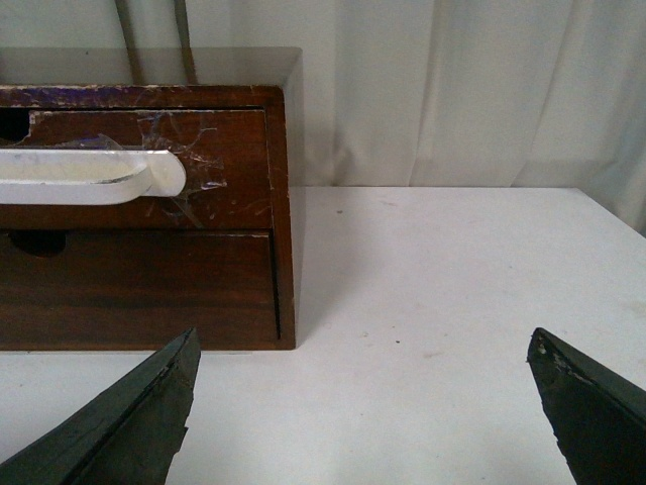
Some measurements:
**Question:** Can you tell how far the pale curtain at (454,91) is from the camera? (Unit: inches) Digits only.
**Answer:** 21.3

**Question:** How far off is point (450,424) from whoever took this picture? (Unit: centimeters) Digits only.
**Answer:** 28.4

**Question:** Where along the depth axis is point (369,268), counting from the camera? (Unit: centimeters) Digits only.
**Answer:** 45.5

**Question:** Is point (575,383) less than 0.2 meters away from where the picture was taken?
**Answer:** yes

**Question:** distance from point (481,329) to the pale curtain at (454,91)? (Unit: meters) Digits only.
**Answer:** 0.337

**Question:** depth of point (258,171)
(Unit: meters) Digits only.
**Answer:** 0.254

